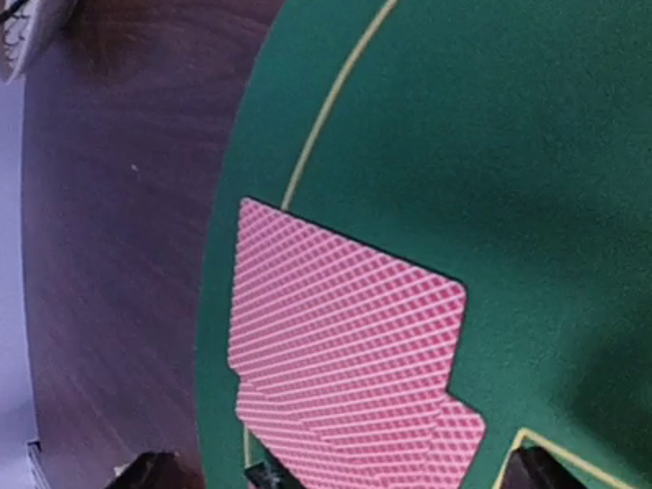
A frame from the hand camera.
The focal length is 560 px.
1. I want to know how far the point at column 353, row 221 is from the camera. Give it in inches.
5.7 in
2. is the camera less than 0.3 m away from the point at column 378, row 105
yes
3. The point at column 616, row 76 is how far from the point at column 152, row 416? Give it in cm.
26.0 cm
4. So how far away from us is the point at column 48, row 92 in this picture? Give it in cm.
37.5 cm
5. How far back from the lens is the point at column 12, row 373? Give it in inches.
21.9 in
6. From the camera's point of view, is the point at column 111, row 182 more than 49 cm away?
no
